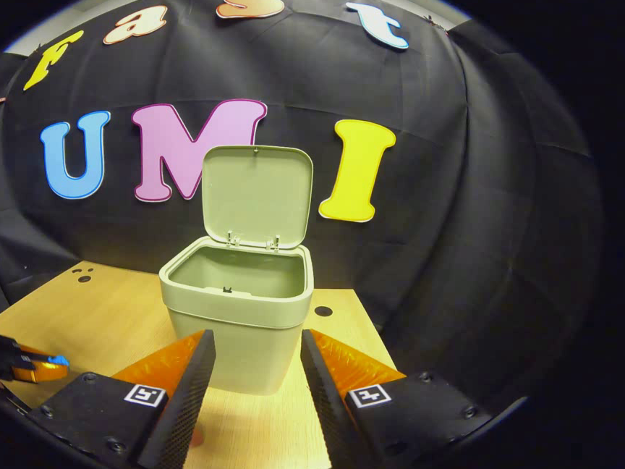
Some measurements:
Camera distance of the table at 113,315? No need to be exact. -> I'd estimate 42 centimetres.
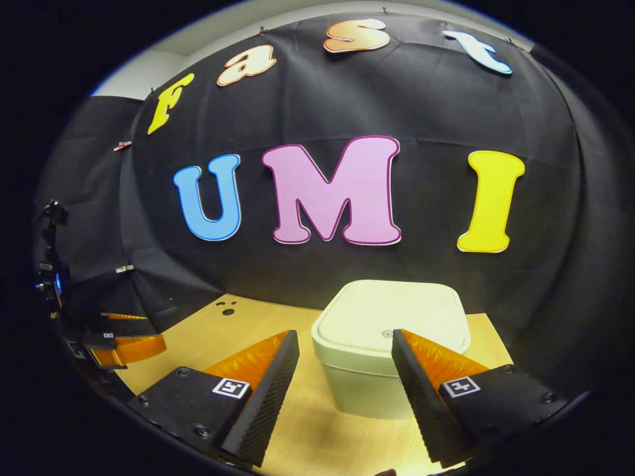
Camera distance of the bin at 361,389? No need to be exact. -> I'd estimate 22 centimetres.
